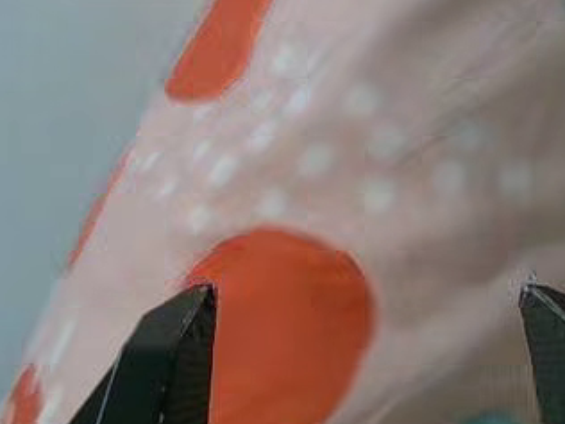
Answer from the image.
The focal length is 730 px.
Operator: Please verify whether the lens is less than 40 cm from the pillow at (326, 258).
Robot: Yes.
Operator: Camera distance of the point at (270, 276)? Report lengths in centimetres.
Robot: 17.2 cm.
Operator: what is distance of the point at (308, 117) to the camera
Report lengths in centimetres.
Robot: 18.2 cm.
Operator: Can you measure the pillow at (326, 258) to the point at (270, 276)? Report lengths in centimetres.
Robot: 1.4 cm.
Operator: Find the distance between the point at (455, 231) and the camera. Report lengths in centimetres.
Robot: 17.7 cm.
Operator: How far does the point at (283, 212) lie from the point of view of this shot? Report lengths in centimetres.
Robot: 17.8 cm.
